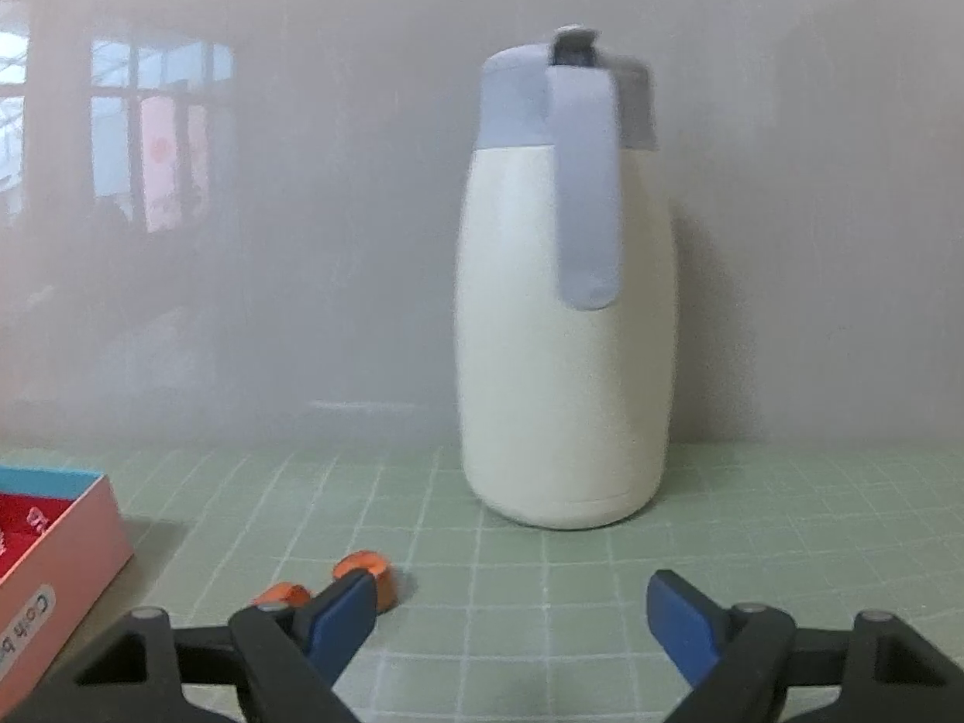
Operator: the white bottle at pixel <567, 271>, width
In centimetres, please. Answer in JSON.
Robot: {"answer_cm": 11.7}
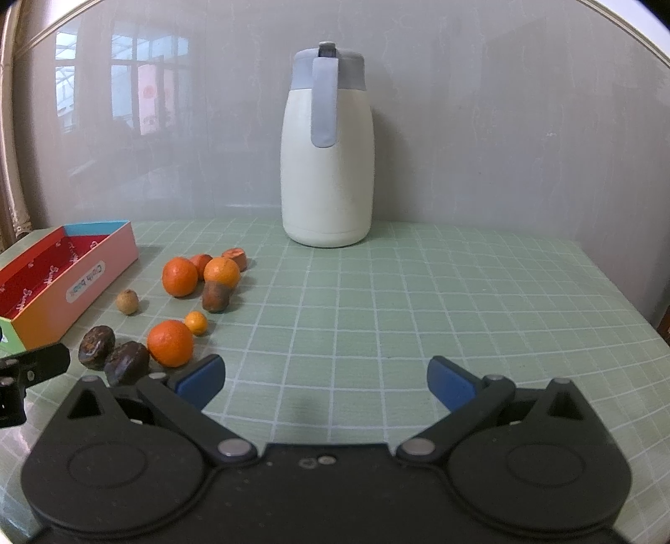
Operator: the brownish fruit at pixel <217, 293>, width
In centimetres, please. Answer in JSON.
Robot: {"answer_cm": 2.7}
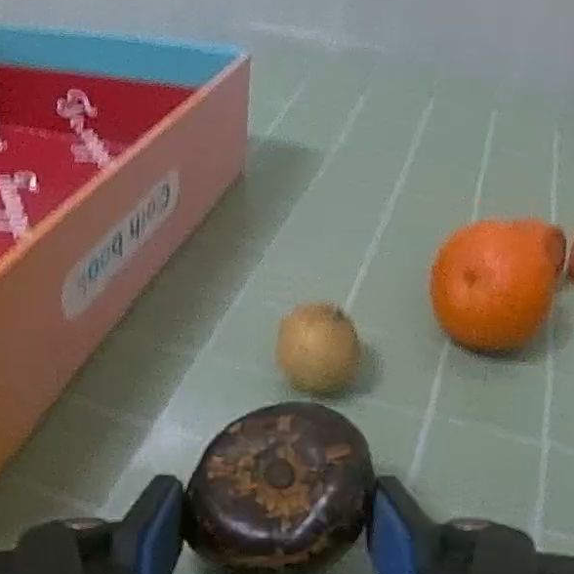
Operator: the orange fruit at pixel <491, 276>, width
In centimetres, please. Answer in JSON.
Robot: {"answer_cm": 4.1}
